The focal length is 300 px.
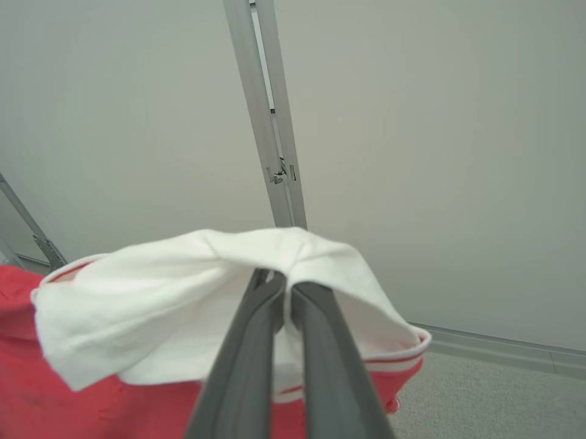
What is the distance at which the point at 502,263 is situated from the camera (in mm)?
568

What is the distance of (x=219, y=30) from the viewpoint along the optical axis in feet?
1.595

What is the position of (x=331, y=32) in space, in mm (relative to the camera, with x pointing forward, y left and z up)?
(447, -58, 278)

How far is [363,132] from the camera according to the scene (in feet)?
1.694

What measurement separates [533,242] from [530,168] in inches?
5.55

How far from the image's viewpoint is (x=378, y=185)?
1.841ft

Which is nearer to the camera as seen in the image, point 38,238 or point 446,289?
point 446,289

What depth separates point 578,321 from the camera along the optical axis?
1.907 feet

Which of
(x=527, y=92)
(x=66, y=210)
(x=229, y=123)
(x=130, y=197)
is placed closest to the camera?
(x=527, y=92)

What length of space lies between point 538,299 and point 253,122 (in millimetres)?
638

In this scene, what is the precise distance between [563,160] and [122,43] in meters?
0.769

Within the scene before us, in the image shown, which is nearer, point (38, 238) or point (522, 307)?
point (522, 307)

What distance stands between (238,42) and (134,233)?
0.653m

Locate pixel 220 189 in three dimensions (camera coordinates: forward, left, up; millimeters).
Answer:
(680, 165, 68)

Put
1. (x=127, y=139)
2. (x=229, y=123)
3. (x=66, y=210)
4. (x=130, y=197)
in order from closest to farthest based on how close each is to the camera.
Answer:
1. (x=229, y=123)
2. (x=127, y=139)
3. (x=130, y=197)
4. (x=66, y=210)

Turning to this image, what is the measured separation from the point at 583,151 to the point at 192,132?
0.652 metres

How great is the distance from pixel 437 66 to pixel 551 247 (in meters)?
0.364

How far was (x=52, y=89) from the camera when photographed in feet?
2.195

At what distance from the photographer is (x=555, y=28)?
0.367 meters

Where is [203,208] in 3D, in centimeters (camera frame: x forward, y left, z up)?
(73.2, 21.9, 2.7)

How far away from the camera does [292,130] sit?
0.556 m

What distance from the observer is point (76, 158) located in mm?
785

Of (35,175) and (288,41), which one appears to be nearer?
(288,41)
